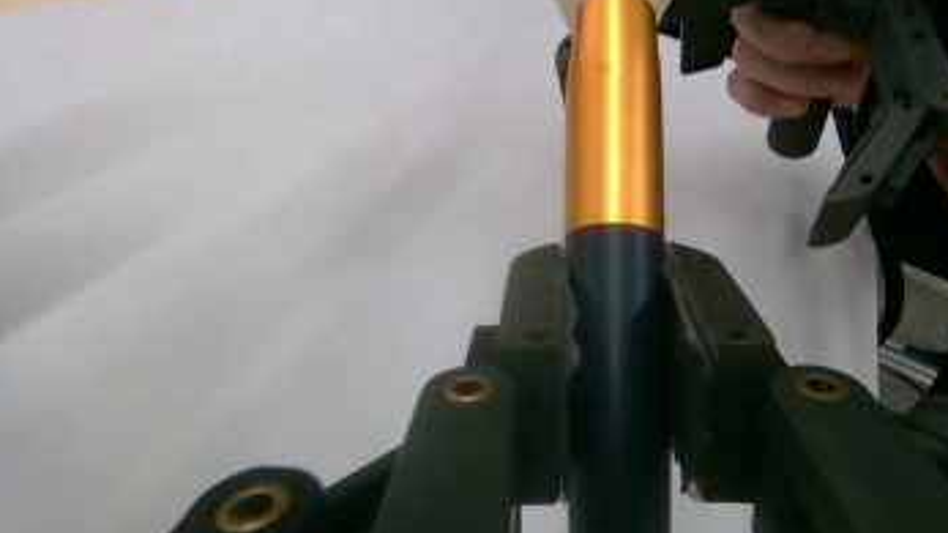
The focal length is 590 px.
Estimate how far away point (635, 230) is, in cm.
8.5
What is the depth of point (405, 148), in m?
0.321
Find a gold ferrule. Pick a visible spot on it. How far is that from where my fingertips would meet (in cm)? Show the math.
Where the fingertips would meet: at (605, 296), depth ≈ 11.4 cm
Gold ferrule: at (613, 75), depth ≈ 9.2 cm
Forward = object depth - fingertip depth = 9.2 - 11.4 = -2.2 cm
Right of the fingertips ≈ -0.1 cm
Down from the fingertips ≈ -3.6 cm
Total distance = √(forward² + right² + down²) = √((-2.2)² + (-0.1)² + (-3.6)²) = 4.2 cm
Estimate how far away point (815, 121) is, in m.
0.251
